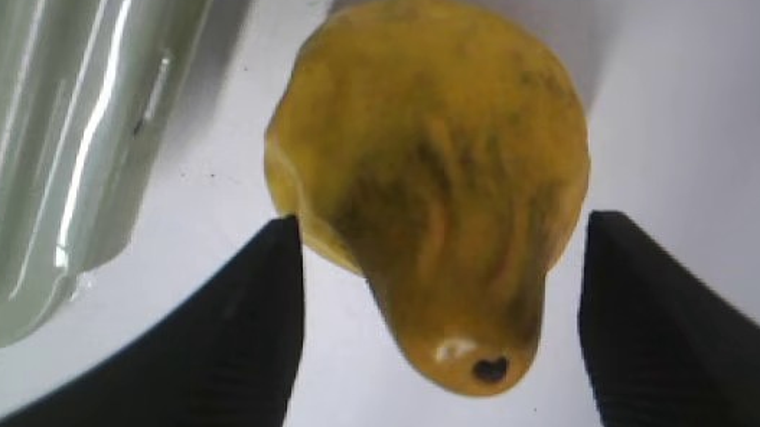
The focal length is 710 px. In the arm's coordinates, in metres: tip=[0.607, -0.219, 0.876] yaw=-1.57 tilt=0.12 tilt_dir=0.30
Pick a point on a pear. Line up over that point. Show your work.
Pear: at (431, 185)
Spot straight below the gripper: (440, 262)
Gap right in the picture ≈ -0.001 m
Gap up in the picture ≈ 0.011 m
Picture right, in the arm's axes = (cos(yaw), sin(yaw)) = (cos(-1.57), sin(-1.57)) = (0.001, -1.000)
Picture up, in the arm's axes = (-sin(yaw), cos(yaw)) = (1.000, 0.001)
Move = gap right · picture right + gap up · picture up = -0.001 · (0.001, -1.000) + 0.011 · (1.000, 0.001) = (0.011, 0.001) m
New position = tip + move = (0.607, -0.219) + (0.011, 0.001) = (0.618, -0.218) m
Length of the move = √(0.011² + 0.001²) = 0.011 m
Lined up before moving (within 0.02 m)? 0.011 < 0.02, so yes
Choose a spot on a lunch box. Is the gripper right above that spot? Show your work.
Lunch box: at (84, 10)
Spot straight below the gripper: (440, 262)
Gap right in the picture ≈ -0.063 m
Gap up in the picture ≈ 0.040 m
Picture right, in the arm's axes = (cos(yaw), sin(yaw)) = (cos(-1.57), sin(-1.57)) = (0.001, -1.000)
Picture up, in the arm's axes = (-sin(yaw), cos(yaw)) = (1.000, 0.001)
Move = gap right · picture right + gap up · picture up = -0.063 · (0.001, -1.000) + 0.040 · (1.000, 0.001) = (0.040, 0.063) m
New position = tip + move = (0.607, -0.219) + (0.040, 0.063) = (0.647, -0.156) m
Length of the move = √(0.040² + 0.063²) = 0.075 m
Lined up (within 0.02 m)? 0.075 ≥ 0.02, so no
